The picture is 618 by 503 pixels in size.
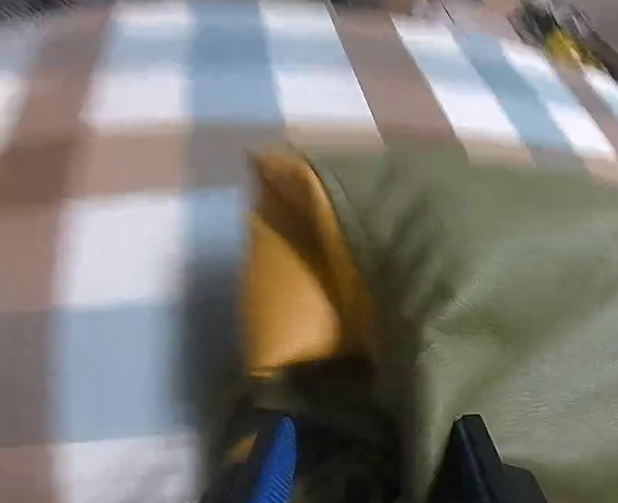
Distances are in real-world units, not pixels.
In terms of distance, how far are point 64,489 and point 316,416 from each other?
9.2 centimetres

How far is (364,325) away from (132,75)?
0.225m

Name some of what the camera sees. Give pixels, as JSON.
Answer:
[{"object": "olive-green jacket", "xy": [563, 325]}]

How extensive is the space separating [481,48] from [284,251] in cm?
35.4

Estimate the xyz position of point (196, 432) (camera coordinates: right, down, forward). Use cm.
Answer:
(-4.0, 6.1, 15.2)

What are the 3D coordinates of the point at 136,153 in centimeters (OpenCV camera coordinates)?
(-8.9, -5.1, 22.7)

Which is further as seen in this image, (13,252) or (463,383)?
(13,252)

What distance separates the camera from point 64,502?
12.7 cm

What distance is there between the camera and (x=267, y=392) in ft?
0.468

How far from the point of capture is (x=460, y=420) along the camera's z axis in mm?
103

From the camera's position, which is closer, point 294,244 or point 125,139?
point 294,244

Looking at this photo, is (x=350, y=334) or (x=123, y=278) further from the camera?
(x=123, y=278)

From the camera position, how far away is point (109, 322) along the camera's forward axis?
0.171 meters

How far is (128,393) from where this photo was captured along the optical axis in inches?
6.11

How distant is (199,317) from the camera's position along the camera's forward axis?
7.08 inches

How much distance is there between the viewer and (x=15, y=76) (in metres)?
0.252

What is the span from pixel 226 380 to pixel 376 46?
279 mm

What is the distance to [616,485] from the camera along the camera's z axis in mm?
112
